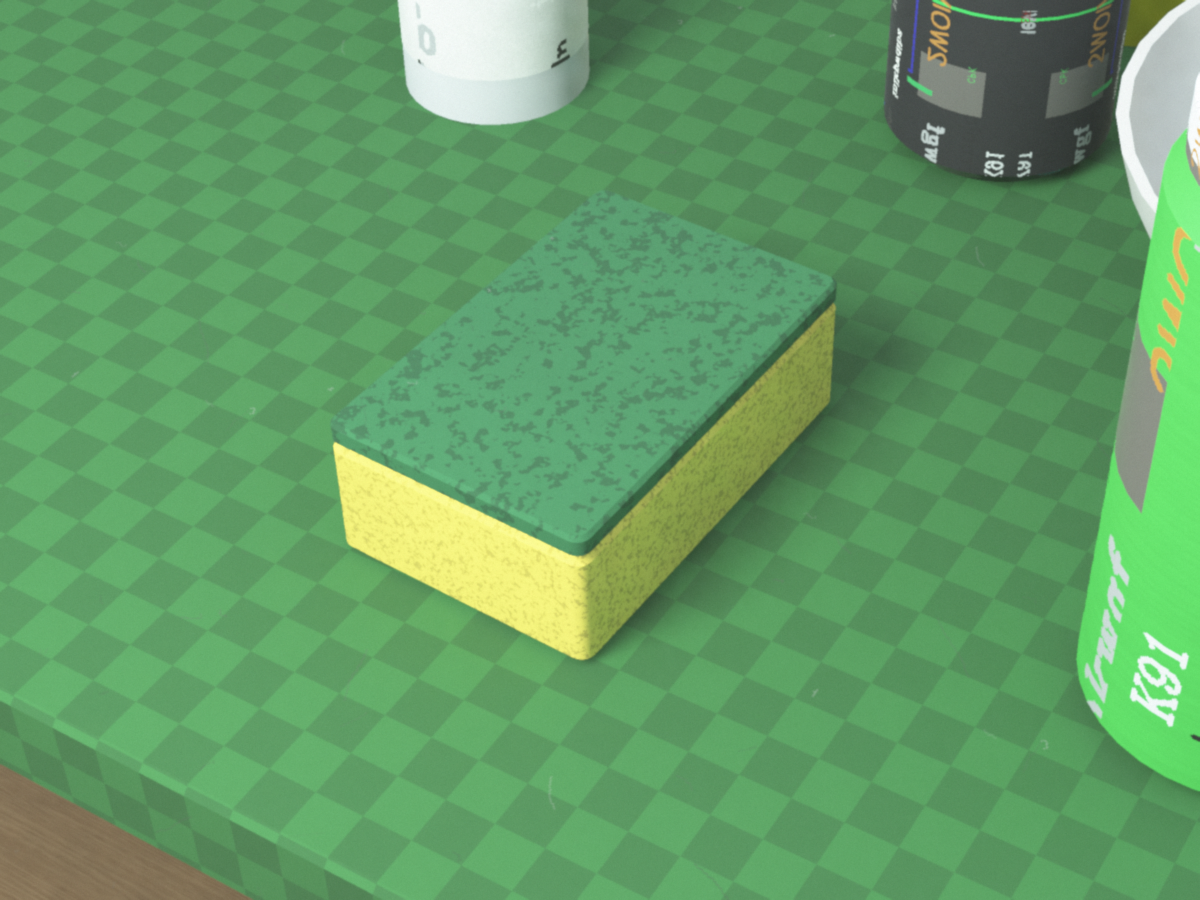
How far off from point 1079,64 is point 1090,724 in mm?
201

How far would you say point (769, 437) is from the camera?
0.516 meters

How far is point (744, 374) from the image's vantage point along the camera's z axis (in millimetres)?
492

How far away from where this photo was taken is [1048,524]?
0.509 m

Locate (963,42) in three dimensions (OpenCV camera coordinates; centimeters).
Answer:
(9.6, -10.8, 57.9)

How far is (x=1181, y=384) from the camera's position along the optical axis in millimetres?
390

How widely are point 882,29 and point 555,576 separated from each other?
0.908ft

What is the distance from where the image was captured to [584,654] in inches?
18.78

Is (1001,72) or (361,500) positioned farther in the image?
(1001,72)

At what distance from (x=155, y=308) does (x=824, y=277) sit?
181mm

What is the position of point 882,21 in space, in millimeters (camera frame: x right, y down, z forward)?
(87, -132, 675)

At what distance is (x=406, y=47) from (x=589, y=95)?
56 millimetres

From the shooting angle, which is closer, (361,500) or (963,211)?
(361,500)

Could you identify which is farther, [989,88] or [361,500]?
[989,88]

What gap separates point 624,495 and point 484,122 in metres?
0.207

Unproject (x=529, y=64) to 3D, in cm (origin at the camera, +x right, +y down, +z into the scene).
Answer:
(-2.0, -11.1, 62.7)

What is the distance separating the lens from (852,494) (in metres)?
0.518

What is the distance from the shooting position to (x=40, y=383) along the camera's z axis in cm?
55.5

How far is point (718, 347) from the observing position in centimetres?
49.9

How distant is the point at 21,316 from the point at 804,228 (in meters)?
0.211

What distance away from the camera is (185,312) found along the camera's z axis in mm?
576
